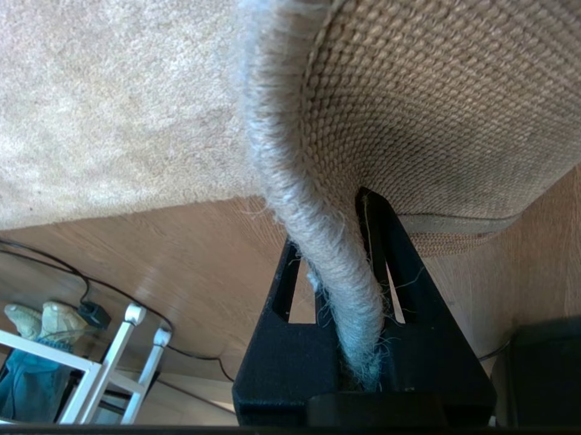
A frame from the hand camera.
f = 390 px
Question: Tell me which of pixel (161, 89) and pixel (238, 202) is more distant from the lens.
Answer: Pixel (238, 202)

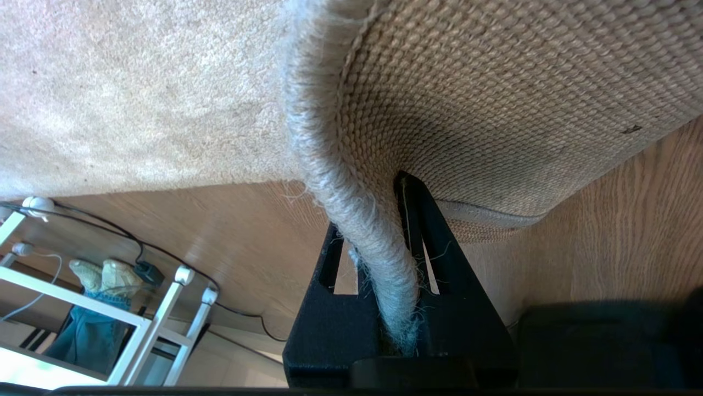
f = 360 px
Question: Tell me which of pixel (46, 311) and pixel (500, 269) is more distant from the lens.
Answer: Pixel (46, 311)

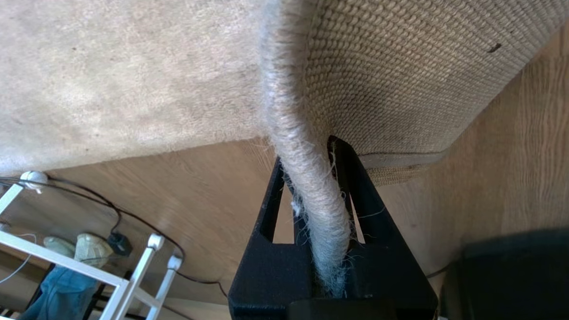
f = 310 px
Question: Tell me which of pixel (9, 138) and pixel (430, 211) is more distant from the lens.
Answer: Pixel (9, 138)

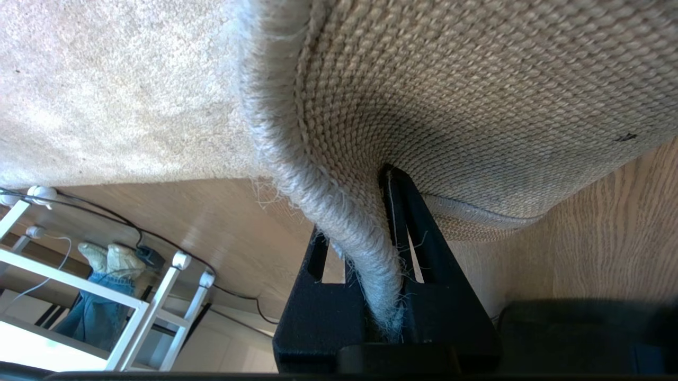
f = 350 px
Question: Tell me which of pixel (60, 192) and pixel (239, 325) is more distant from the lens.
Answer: Pixel (239, 325)

